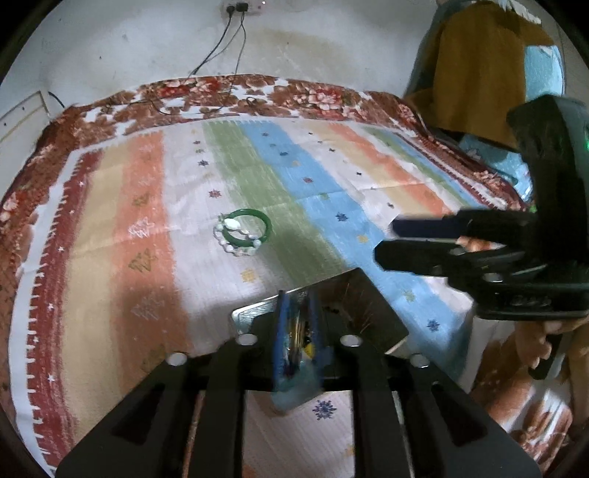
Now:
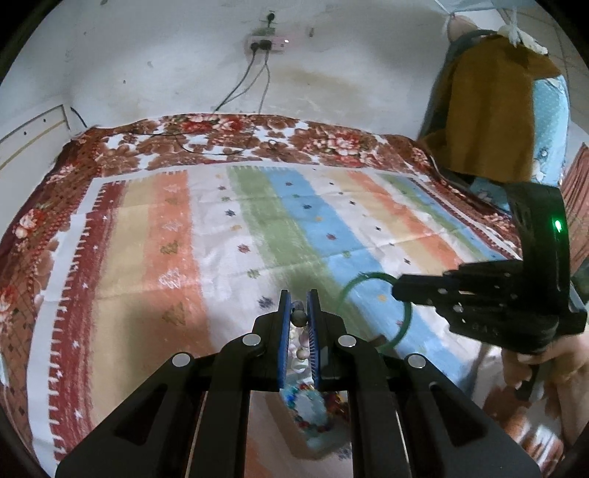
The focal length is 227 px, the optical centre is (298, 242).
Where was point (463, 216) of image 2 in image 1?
[451, 170]
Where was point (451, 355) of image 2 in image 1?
[443, 303]
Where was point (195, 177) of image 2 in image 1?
[170, 135]
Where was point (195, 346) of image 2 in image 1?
[159, 291]
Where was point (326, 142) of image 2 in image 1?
[307, 98]
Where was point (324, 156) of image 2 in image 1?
[305, 110]
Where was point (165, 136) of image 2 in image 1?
[142, 103]
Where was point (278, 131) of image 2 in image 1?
[257, 89]
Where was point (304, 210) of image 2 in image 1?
[280, 157]
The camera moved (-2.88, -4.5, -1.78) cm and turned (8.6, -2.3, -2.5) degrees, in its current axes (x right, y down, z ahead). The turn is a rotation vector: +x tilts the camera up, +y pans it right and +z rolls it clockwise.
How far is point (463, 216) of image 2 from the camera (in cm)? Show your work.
Same point in image 1: (451, 170)
Lens distortion: too large to triangulate
Depth ≈ 80.7 cm
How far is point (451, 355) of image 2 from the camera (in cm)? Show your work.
Same point in image 1: (443, 303)
Lens distortion: too large to triangulate
Depth ≈ 28.9 cm
